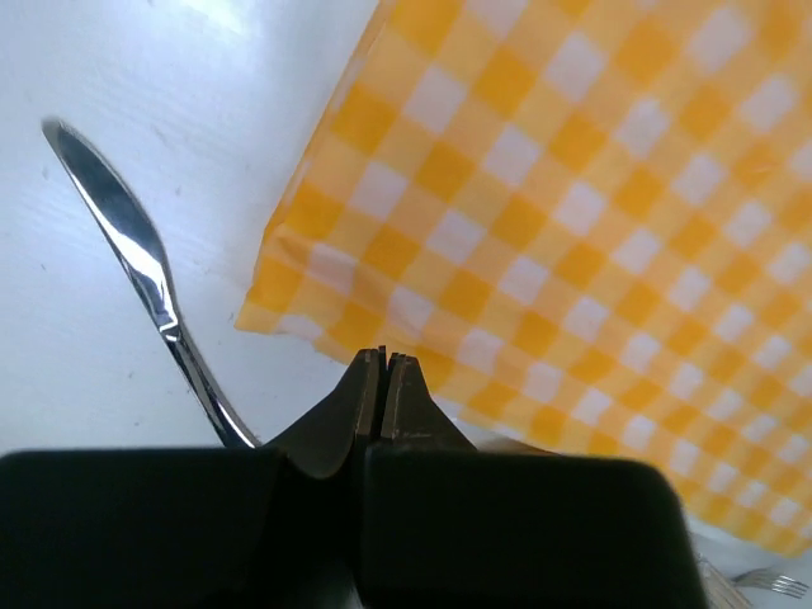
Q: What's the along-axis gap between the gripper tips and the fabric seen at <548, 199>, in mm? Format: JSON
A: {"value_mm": 138}
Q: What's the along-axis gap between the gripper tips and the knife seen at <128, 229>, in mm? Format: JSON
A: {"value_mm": 102}
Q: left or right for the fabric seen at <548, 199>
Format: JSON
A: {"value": "right"}
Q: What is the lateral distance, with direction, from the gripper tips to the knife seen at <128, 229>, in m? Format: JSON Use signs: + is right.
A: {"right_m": -0.132}
